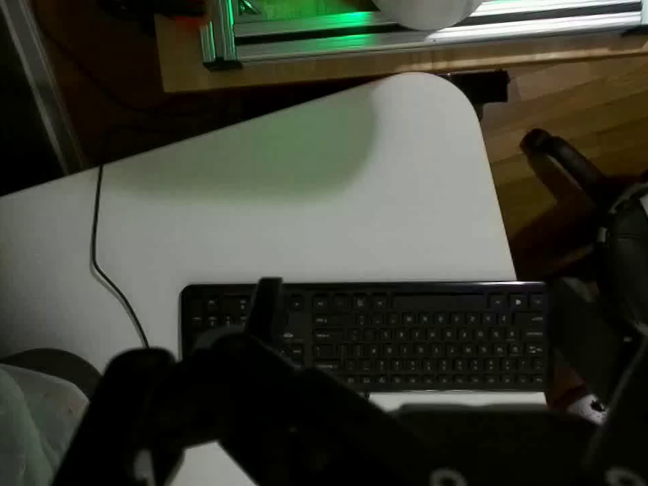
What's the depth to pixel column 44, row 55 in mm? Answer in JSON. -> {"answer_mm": 1376}
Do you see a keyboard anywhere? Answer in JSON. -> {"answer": true}
